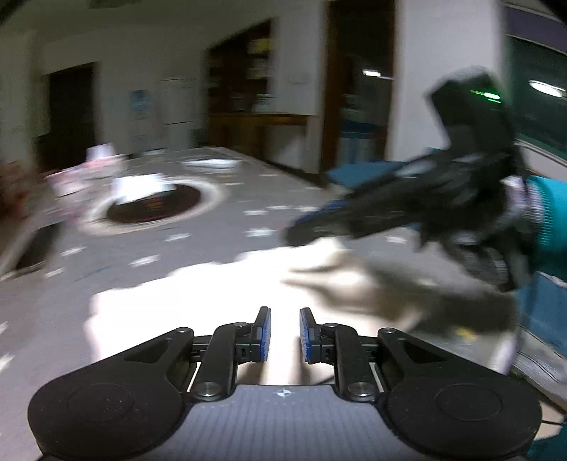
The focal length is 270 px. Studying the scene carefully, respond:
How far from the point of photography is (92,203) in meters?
0.48

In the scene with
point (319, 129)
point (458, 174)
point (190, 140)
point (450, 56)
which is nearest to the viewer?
point (458, 174)

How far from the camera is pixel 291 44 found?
2243 millimetres

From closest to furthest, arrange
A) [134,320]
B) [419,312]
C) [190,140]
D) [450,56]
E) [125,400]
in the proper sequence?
[125,400], [134,320], [419,312], [450,56], [190,140]

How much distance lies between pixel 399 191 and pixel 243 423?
0.14 meters

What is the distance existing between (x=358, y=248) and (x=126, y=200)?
0.48 meters

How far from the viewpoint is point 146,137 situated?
12.876ft

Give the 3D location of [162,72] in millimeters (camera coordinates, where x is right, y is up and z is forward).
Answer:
(-2165, 3106, 3494)

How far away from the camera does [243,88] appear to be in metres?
3.31

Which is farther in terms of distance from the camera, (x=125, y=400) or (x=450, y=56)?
(x=450, y=56)

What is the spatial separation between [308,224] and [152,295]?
168 mm

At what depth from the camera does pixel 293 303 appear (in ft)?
0.80

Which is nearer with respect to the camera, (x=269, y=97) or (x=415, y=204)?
(x=415, y=204)

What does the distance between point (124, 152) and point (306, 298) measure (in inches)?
193.05

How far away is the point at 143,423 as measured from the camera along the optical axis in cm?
4.1

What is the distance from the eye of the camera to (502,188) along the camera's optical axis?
5.31 inches

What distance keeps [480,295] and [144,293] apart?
1.283ft

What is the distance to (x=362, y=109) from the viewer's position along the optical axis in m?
3.37

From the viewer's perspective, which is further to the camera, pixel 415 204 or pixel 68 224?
pixel 68 224

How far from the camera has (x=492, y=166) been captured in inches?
4.55

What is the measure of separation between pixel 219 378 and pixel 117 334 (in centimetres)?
18.7

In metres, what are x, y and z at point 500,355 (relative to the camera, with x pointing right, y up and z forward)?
(0.215, -0.106, 0.181)

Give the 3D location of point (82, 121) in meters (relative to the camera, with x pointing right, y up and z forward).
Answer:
(-3.434, 2.165, 3.045)
